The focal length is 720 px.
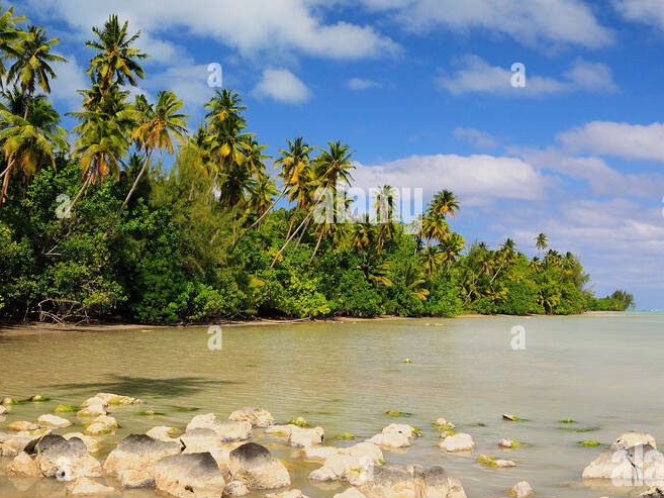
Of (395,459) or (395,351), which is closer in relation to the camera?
(395,459)

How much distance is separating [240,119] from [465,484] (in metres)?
51.5

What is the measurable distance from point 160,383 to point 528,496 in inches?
499

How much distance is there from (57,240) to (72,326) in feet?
18.0

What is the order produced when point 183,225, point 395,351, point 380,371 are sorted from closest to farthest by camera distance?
point 380,371
point 395,351
point 183,225

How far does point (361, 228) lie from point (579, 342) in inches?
1421

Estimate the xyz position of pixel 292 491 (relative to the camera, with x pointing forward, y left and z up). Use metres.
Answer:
(7.81, 0.42, -2.63)

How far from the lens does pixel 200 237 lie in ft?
164

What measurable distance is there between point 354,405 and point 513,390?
574 cm

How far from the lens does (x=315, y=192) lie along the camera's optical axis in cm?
6602

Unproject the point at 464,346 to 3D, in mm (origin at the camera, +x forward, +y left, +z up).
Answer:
(37802, -7059, -5200)

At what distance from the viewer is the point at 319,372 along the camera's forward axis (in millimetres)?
23234

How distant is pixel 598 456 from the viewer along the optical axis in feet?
33.0

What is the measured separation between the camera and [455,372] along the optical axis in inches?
957

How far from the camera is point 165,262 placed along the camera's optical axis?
4729 cm

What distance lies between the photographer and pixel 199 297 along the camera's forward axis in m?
49.3

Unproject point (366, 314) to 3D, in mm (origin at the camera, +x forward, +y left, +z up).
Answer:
(77724, -3815, -7117)

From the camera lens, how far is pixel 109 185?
44.1 m

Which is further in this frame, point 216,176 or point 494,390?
point 216,176

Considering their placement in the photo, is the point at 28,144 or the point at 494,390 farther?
the point at 28,144

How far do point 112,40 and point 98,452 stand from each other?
142 ft

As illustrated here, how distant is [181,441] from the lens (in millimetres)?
10270

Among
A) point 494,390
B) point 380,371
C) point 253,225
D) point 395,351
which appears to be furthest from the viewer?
point 253,225
